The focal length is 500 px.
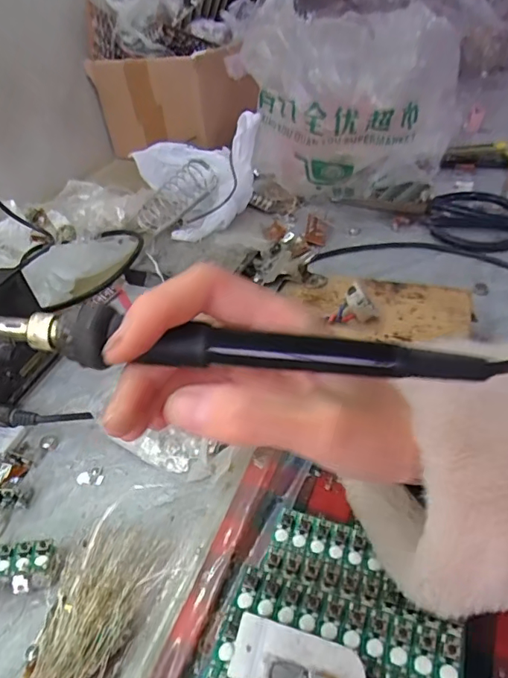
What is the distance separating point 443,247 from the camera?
50.7 cm

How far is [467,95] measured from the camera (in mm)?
862

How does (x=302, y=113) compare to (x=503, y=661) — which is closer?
(x=503, y=661)

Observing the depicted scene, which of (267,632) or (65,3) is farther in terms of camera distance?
(65,3)

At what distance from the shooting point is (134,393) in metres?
0.177

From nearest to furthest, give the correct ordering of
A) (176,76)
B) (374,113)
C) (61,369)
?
(61,369)
(374,113)
(176,76)

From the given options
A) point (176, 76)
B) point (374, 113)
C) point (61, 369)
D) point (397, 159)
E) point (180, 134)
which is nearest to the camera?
point (61, 369)

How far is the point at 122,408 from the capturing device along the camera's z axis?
17.3 centimetres

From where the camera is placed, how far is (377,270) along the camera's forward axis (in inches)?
19.74

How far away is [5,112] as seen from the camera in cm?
62.3

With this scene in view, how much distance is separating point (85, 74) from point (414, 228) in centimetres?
52.4

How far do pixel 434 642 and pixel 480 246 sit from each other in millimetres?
392

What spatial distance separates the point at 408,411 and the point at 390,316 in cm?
19.2

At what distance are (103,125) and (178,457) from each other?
64.1 cm

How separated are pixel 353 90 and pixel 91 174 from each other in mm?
446

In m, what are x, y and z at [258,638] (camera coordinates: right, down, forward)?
(0.002, 0.120, 0.199)

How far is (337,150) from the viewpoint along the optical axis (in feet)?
1.703

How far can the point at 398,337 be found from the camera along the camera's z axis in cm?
34.8

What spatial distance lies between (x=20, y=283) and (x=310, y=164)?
0.323 meters

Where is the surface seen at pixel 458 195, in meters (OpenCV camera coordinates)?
(0.229, -0.161, 0.572)

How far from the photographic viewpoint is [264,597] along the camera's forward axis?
221 mm

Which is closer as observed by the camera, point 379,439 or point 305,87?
point 379,439

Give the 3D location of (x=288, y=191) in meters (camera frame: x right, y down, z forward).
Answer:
(0.040, -0.171, 0.591)
